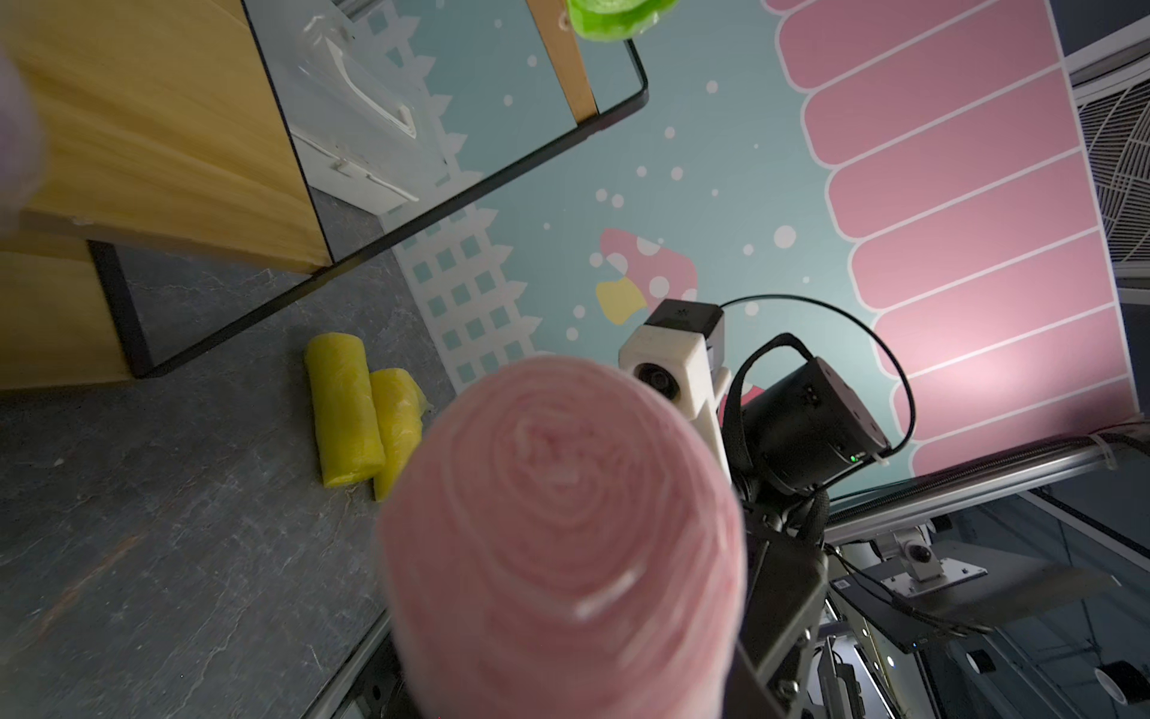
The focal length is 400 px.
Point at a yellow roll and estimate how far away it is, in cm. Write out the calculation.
Position in the image: (333, 358)
Opposite edges: (332, 333), (355, 481)
Size in pixels = √((355 - 332)² + (481 - 333)²) = 150 px
Physical size ≈ 13.3 cm
Distance = focal length · physical size / size in pixels = 400 · 13.3 / 150 = 35.5 cm
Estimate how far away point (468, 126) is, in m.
0.63
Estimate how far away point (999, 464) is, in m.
0.58
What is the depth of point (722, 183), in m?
0.59
